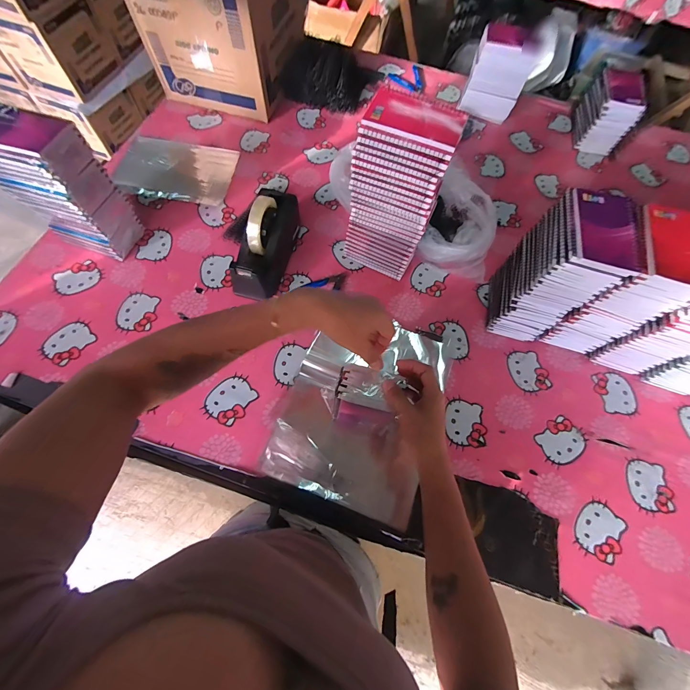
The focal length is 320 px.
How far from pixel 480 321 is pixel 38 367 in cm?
82.9

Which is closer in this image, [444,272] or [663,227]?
[663,227]

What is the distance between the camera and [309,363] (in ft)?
1.989

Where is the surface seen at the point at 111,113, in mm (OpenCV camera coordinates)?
(-1317, -1309, 1827)

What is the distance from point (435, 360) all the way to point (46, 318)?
73.7 centimetres

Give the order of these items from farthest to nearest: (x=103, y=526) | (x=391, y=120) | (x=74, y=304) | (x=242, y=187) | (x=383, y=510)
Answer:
1. (x=103, y=526)
2. (x=242, y=187)
3. (x=74, y=304)
4. (x=383, y=510)
5. (x=391, y=120)

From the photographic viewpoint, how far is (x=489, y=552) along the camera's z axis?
0.499m

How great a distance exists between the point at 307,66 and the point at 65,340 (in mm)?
887

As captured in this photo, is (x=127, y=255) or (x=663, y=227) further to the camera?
(x=127, y=255)

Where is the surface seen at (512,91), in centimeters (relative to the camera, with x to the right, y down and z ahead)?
(44.0, -67.0, 85.4)

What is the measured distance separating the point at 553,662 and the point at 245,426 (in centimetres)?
155.6

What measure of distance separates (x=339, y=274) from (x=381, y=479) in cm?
40.3

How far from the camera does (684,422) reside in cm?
60.3

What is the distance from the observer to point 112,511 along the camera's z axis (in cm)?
126.6

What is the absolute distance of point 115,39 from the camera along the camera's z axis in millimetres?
1734

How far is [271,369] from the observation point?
0.595 m

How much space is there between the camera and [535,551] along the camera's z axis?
506 millimetres

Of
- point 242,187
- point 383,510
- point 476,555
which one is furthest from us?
point 242,187

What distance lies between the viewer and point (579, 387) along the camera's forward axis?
613 millimetres

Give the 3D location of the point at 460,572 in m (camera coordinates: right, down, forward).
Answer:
(0.122, 0.239, 0.341)

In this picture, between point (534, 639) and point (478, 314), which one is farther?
point (534, 639)

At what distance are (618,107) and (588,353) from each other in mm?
642

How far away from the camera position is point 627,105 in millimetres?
778
